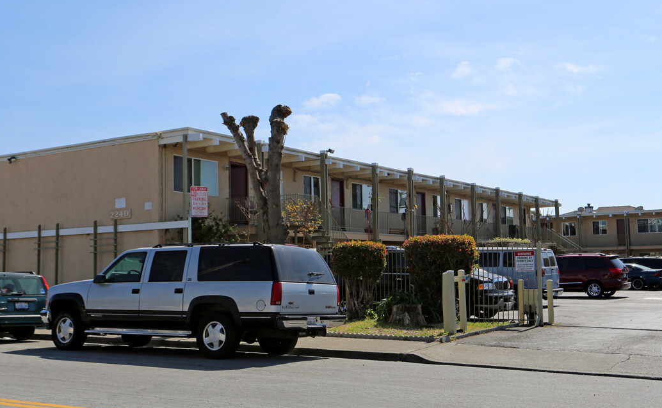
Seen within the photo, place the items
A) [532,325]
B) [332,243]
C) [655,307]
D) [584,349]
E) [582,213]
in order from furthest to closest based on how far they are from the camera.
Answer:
1. [582,213]
2. [332,243]
3. [655,307]
4. [532,325]
5. [584,349]

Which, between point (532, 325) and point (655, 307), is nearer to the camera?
point (532, 325)

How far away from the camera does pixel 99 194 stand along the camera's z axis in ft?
80.3

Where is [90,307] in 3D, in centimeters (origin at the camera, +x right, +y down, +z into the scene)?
(-440, 190, 1272)

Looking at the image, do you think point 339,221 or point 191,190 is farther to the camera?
point 339,221

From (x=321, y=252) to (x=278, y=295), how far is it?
11547 mm

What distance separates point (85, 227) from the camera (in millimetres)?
24494

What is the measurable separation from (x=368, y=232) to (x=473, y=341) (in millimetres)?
16487

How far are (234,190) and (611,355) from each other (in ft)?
56.0

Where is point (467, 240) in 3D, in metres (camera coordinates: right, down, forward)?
(2.92, 0.79, 15.04)

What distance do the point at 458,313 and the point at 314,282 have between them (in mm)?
5345

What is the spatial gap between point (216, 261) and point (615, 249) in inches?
1900

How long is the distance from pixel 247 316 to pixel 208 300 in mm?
772

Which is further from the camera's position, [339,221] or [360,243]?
[339,221]

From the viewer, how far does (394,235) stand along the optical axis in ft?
105

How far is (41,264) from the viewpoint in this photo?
84.5 feet

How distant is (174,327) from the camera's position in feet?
38.9

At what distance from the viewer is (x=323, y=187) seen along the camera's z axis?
26.6 meters

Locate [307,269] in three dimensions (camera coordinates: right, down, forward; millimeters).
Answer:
(-405, 1133, 12069)

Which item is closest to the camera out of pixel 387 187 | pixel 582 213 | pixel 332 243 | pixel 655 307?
pixel 655 307

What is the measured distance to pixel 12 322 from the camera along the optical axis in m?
15.2

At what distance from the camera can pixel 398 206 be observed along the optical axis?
3522 cm

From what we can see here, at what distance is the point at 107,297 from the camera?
494 inches
